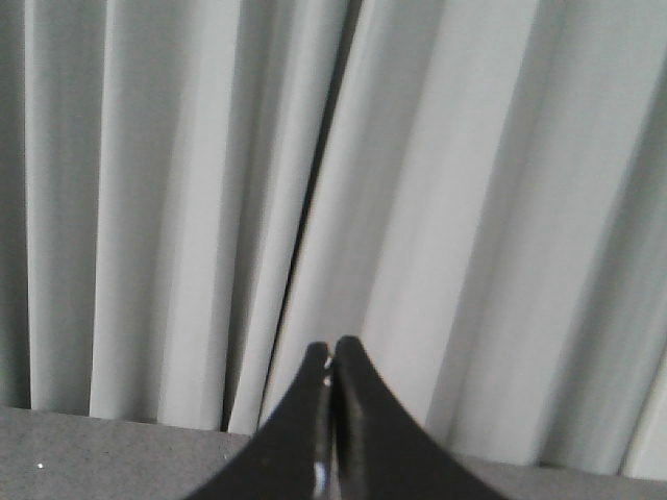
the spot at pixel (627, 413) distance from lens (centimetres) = 72.5
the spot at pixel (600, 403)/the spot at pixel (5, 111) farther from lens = spot at pixel (600, 403)
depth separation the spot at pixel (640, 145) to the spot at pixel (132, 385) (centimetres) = 14.2
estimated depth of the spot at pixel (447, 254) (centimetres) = 65.6
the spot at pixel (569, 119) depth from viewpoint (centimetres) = 61.9
